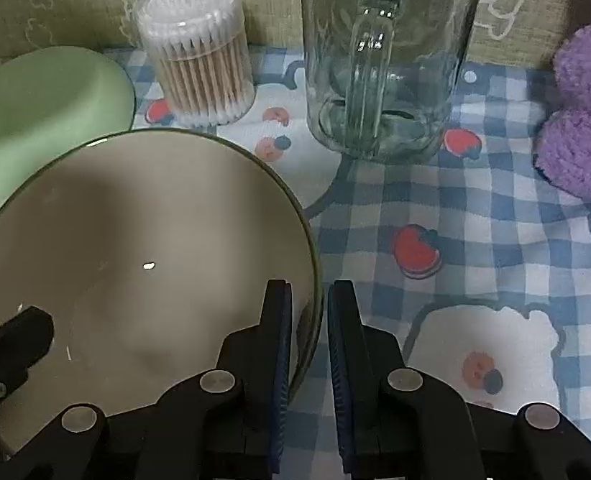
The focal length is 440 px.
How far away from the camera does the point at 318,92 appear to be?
0.20 metres

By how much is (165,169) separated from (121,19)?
0.642ft

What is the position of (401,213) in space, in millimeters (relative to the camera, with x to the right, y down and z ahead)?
(51, -12, 208)

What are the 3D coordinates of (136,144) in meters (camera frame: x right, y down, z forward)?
(-0.058, -0.033, 0.151)

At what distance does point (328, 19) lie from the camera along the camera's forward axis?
0.512 feet

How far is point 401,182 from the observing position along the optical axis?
0.22 m

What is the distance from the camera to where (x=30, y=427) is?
0.12 meters

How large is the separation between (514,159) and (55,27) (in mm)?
340

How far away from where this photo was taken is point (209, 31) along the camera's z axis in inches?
7.59

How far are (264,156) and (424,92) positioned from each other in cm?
9.4

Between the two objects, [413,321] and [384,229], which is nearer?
[413,321]

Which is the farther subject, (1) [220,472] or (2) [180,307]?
(2) [180,307]

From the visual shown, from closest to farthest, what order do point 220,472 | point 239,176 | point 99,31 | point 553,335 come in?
point 220,472 → point 239,176 → point 553,335 → point 99,31

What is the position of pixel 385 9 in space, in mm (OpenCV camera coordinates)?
(32, -81, 139)

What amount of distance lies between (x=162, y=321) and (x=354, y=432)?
10.8cm

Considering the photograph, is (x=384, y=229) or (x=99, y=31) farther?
(x=99, y=31)

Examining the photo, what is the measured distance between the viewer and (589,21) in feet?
0.67

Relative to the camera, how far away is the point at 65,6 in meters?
0.26

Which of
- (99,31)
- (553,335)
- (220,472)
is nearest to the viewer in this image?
(220,472)

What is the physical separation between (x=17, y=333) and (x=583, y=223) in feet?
0.83

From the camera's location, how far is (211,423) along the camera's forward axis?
0.07 m

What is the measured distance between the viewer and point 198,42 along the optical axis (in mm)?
193

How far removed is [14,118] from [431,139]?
0.25 m
